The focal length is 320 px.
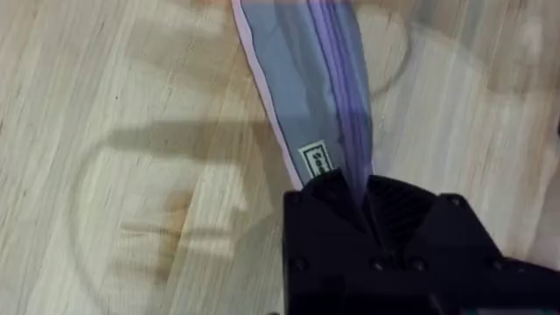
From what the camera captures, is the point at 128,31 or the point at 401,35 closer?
the point at 128,31

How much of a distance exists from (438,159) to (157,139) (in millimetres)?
246

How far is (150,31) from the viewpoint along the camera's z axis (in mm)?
255

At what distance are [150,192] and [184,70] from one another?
0.334 ft

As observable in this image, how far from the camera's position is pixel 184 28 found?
0.26 metres

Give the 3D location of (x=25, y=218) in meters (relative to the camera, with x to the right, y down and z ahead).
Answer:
(-0.188, 0.043, 0.238)

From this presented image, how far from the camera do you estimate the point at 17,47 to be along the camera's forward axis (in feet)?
0.79

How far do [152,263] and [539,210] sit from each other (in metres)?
0.36

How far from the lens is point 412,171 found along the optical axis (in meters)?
0.29

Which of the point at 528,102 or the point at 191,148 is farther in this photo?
the point at 528,102

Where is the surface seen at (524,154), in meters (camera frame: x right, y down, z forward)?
(0.238, -0.006, 0.307)

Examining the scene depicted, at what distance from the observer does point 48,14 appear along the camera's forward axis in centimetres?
24.3

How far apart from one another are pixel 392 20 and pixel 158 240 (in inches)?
10.87

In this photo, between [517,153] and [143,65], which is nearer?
[143,65]

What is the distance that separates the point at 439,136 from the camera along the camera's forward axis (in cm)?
29.3

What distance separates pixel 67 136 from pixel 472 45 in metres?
0.36

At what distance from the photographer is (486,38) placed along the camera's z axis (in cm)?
30.3

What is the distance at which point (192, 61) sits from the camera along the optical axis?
0.851 ft

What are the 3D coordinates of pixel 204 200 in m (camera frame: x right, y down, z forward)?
(-0.059, 0.032, 0.258)

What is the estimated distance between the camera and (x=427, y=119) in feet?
0.96

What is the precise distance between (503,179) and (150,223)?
0.32 m
